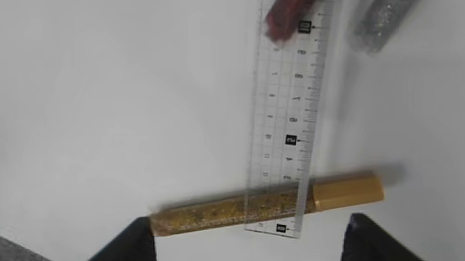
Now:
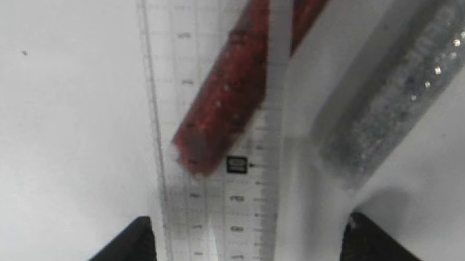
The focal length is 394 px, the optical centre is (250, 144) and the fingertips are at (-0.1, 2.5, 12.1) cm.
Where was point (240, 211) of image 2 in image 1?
[302, 61]
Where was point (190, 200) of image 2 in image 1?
[272, 53]
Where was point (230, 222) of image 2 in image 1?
[295, 70]
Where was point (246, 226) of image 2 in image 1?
[305, 74]
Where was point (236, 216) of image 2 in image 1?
[299, 65]
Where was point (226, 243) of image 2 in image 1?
[290, 87]
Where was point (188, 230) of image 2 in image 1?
[268, 76]
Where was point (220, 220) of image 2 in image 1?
[289, 69]
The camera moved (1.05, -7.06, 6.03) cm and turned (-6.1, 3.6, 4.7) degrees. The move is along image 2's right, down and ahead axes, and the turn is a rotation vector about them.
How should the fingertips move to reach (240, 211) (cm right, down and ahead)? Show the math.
In image 1: (302, 61)
Lens distortion: small
With the camera's turn undone = (302, 61) rotated by (6.1, -3.6, -4.7) degrees = (269, 14)
Shift in y = 14 - 211 = -197 px
Pixels from centre = 14 - 144 = -130 px
Depth = (focal length * move down - pixels from centre * move ahead) / shift = (394 * (-7.06) - (-130) * 6.03) / (-197) = (-2781.64 - (-783.9)) / (-197) = -1997.74 / (-197) = 10.1 cm
Right of the camera = (x - centre x) * depth / focal length = (240 - 250) * 10.1 / 394 = -0.3 cm
Down from the camera = (y - centre y) * depth / focal length = (211 - 144) * 10.1 / 394 = 1.7 cm
From the fingertips = (right, down, depth) - fingertips = (-0.3, 1.7, 10.1) - (-0.1, 2.5, 12.1) = (-0.2, -0.8, -2.0) cm
Would the fingertips close on that exact spot? maybe
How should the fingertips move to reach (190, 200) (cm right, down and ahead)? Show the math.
In image 1: (272, 53)
Lens distortion: small
With the camera's turn undone = (272, 53) rotated by (6.1, -3.6, -4.7) degrees = (238, 7)
Shift in y = 7 - 200 = -193 px
Pixels from centre = 7 - 144 = -137 px
Depth = (focal length * move down - pixels from centre * move ahead) / shift = (394 * (-7.06) - (-137) * 6.03) / (-193) = (-2781.64 - (-826.11)) / (-193) = -1955.53 / (-193) = 10.1 cm
Right of the camera = (x - centre x) * depth / focal length = (190 - 250) * 10.1 / 394 = -1.5 cm
Down from the camera = (y - centre y) * depth / focal length = (200 - 144) * 10.1 / 394 = 1.4 cm
From the fingertips = (right, down, depth) - fingertips = (-1.5, 1.4, 10.1) - (-0.1, 2.5, 12.1) = (-1.4, -1.1, -2.0) cm
Would the fingertips close on that exact spot? no
